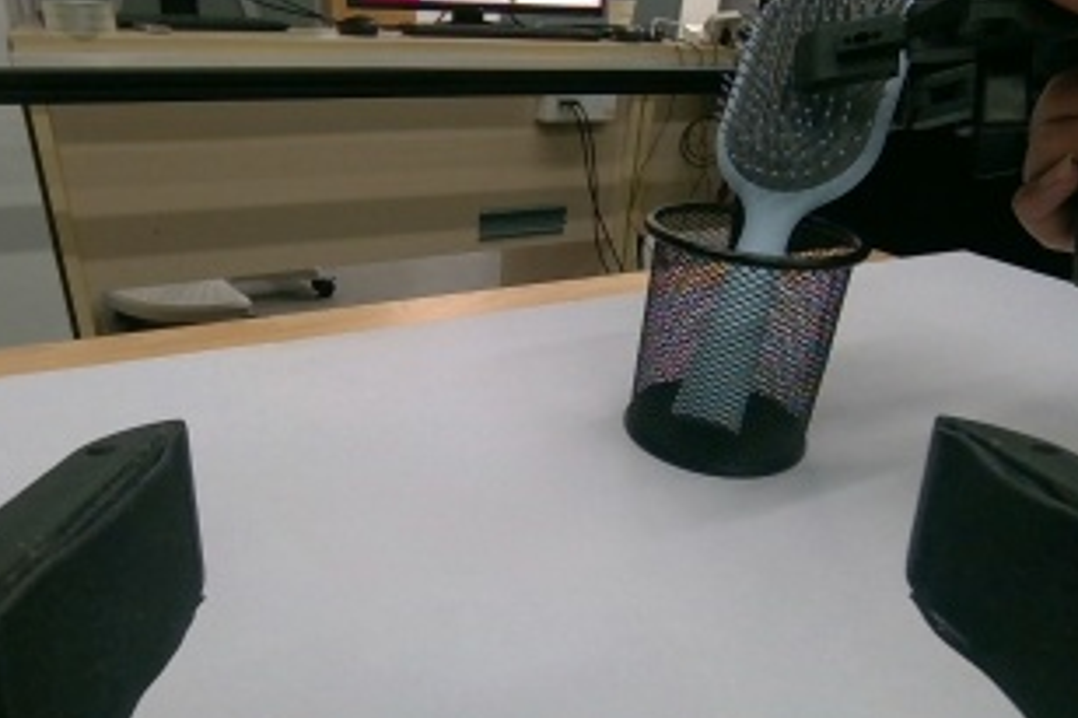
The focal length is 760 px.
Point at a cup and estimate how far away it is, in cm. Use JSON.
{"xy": [740, 306], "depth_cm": 28.8}
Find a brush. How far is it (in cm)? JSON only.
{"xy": [799, 138], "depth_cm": 31.4}
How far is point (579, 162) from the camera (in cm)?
159.1
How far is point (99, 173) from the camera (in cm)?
126.2
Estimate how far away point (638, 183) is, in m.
1.65
